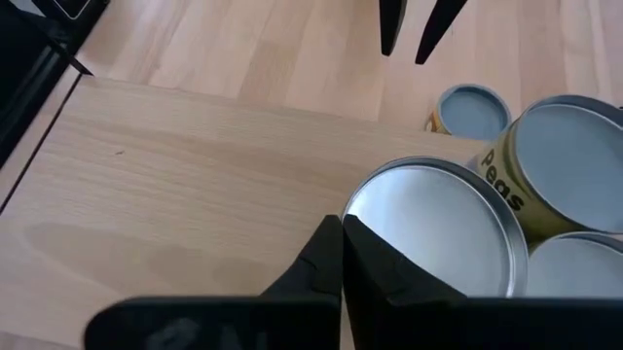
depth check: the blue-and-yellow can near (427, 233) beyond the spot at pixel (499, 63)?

no

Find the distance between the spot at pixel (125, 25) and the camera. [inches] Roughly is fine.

Estimated at 14 in.

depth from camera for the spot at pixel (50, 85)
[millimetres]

About 321 mm.

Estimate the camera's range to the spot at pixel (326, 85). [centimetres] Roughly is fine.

Somewhere near 32 cm.

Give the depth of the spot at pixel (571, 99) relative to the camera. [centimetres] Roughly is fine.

16 cm.

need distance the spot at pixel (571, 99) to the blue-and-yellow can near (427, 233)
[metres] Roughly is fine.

Around 0.11 m.

